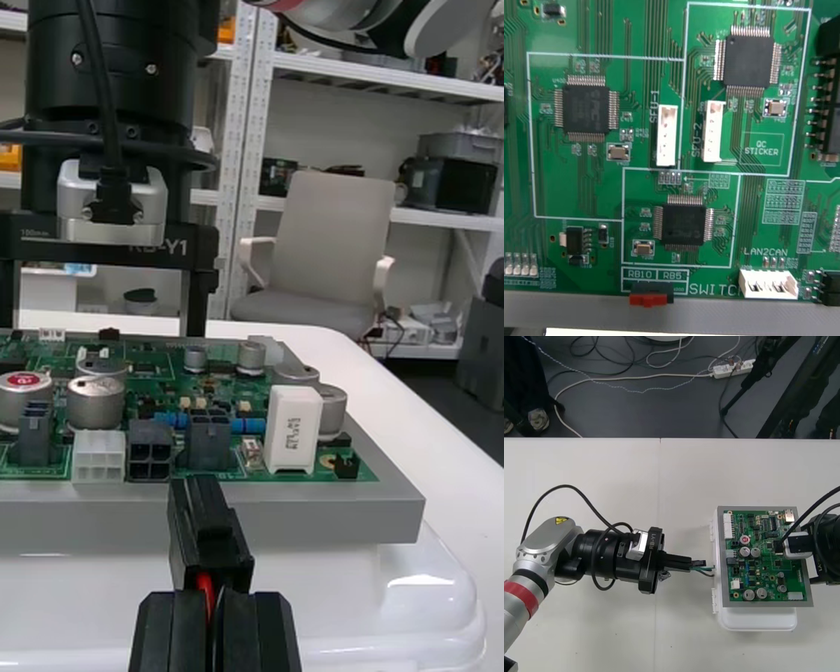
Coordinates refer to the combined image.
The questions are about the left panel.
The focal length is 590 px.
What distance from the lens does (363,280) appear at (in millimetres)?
2089

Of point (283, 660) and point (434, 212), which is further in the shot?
point (434, 212)

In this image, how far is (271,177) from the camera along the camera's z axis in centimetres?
262.5

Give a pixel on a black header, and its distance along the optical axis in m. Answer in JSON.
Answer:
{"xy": [154, 447], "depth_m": 0.166}

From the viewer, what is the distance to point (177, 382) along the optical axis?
0.240m

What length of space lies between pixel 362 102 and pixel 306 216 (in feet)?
3.740

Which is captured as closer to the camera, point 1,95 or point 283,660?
point 283,660

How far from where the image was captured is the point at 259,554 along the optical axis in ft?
0.572

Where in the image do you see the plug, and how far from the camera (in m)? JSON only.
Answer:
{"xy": [206, 534], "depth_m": 0.107}

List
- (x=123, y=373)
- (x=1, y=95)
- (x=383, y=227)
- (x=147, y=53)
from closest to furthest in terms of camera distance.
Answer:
(x=123, y=373), (x=147, y=53), (x=383, y=227), (x=1, y=95)

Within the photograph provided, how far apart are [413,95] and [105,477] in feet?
10.453

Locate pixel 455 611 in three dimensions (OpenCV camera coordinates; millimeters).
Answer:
(67, 91, 195)

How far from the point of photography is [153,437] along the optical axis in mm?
164

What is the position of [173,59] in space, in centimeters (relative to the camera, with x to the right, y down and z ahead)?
(-3.8, -13.3, 28.5)

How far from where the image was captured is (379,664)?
184 mm

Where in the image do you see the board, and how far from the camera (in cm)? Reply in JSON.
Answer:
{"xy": [159, 384], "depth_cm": 23.5}

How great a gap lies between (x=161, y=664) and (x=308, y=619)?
0.349ft

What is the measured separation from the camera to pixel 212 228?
30.0cm

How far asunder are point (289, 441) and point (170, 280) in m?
2.590

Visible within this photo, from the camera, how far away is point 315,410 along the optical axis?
0.174 metres
